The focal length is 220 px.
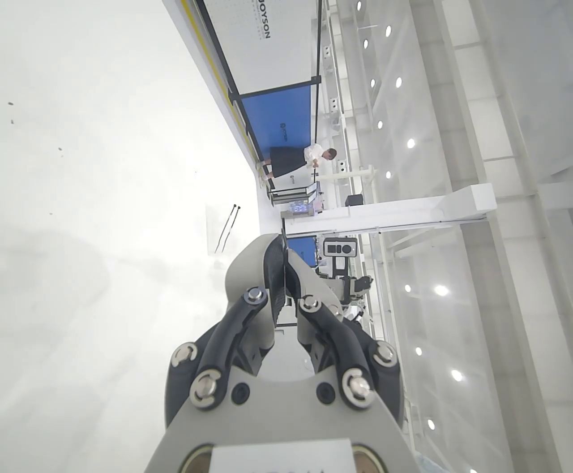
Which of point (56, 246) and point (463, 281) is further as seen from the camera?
point (463, 281)

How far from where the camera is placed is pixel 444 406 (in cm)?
294.2

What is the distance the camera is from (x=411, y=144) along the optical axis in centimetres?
313.1

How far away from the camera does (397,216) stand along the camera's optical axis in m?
2.553

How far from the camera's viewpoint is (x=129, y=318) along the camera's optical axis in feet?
0.657

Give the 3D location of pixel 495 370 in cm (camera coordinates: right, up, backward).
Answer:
(242.5, -137.9, -216.9)

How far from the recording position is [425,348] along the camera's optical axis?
130.95 inches

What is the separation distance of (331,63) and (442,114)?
281.5 cm

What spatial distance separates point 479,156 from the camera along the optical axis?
6.884 ft

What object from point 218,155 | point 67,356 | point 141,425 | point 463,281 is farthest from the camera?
point 463,281

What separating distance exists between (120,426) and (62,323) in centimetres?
11.1

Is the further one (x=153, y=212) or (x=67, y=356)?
(x=153, y=212)

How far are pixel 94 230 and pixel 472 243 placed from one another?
3336mm

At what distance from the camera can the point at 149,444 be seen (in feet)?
0.661

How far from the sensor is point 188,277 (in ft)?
1.006

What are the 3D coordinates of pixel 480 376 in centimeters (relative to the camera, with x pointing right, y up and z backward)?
(240.4, -154.5, -234.5)

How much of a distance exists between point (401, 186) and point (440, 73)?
5.045 ft

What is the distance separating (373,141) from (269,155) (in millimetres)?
2572

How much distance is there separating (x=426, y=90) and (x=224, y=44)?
2.726 m

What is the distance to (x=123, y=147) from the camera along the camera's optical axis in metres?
0.209

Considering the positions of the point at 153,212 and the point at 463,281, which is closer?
the point at 153,212

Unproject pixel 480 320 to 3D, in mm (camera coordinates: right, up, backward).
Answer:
(2358, -861, -2344)

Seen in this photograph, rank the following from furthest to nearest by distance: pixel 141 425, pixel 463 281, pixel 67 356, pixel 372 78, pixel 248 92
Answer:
pixel 372 78, pixel 463 281, pixel 248 92, pixel 141 425, pixel 67 356
